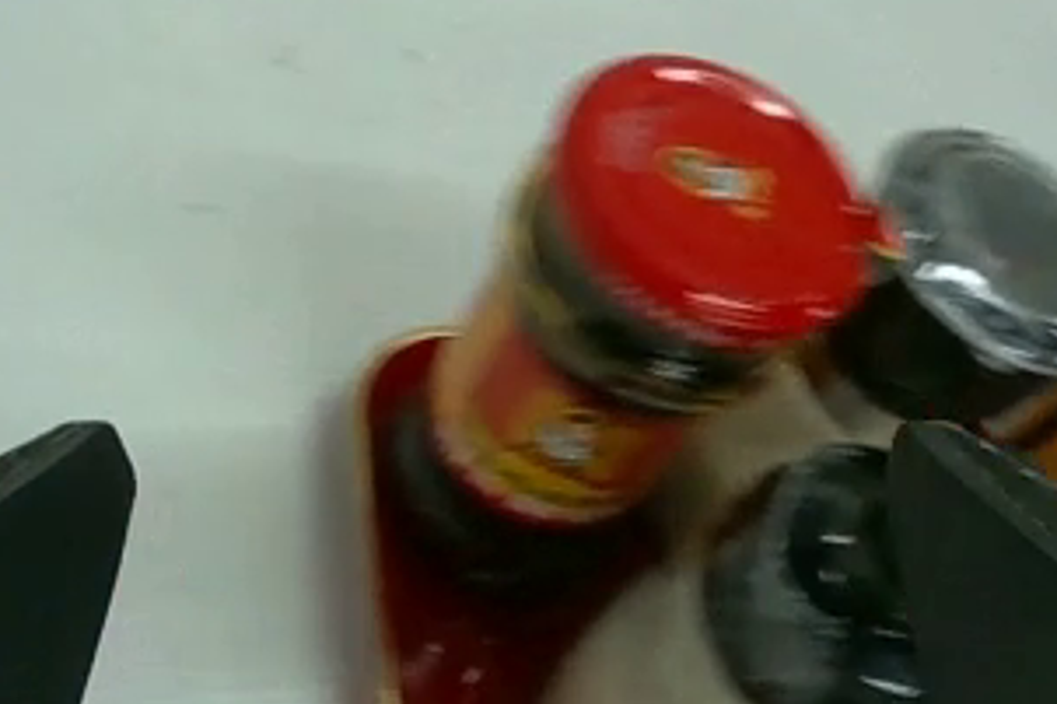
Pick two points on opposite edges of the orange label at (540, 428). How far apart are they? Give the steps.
True size ≈ 5.4 cm
Edges: (443, 357), (638, 499)
Size in the image = √((638 − 443)² + (499 − 357)²) = 241 px
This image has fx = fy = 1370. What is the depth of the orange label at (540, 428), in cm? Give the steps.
Distance = focal length × true size ÷ size in the image = 1370 × 5.4 ÷ 241 = 30.7 cm
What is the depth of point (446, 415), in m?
0.310
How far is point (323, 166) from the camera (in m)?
0.407
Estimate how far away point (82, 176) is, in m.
0.373
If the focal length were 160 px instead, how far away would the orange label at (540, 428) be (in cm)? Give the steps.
Distance = focal length × true size ÷ size in the image = 160 × 5.4 ÷ 241 = 3.6 cm
